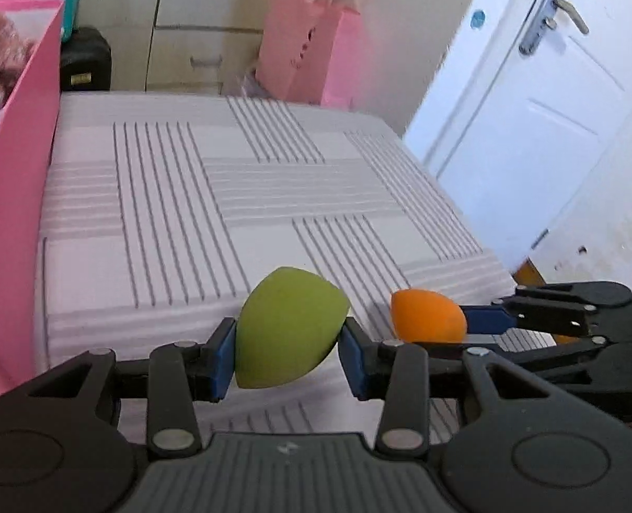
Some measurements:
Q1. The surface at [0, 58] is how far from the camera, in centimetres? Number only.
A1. 17.7

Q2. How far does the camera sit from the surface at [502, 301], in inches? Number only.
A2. 9.2

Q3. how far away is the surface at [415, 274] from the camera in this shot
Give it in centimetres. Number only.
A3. 31.7

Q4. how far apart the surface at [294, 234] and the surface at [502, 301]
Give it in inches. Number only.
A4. 6.3

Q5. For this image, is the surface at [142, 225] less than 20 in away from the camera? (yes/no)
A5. yes

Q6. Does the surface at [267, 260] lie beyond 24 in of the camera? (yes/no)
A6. no

